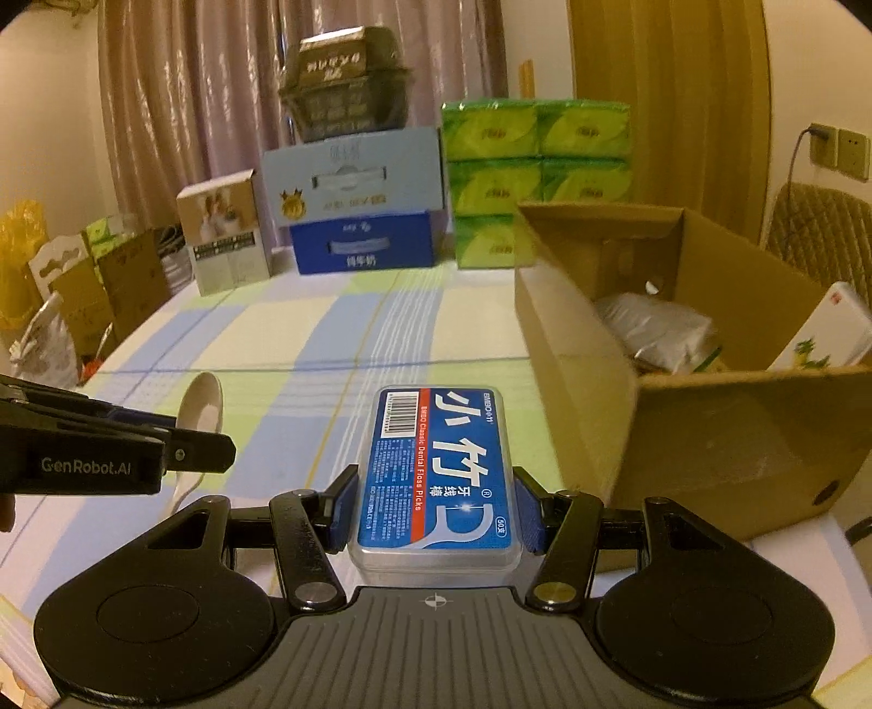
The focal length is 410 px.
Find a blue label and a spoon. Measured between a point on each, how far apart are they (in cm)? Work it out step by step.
Blue label: pixel (434, 491), depth ≈ 11.2 cm
Spoon: pixel (201, 409), depth ≈ 19.9 cm
Offset in the image plane ≈ 12.9 cm
Depth offset = 19.9 − 11.2 = 8.7 cm
Total distance = √(offset in the image plane² + depth offset²) = √(12.9² + 8.7²) = 15.6 cm
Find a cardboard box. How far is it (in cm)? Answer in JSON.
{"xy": [388, 170], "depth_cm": 52.4}
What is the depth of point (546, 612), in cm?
5.4
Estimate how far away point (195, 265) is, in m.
0.58
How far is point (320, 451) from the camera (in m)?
0.30
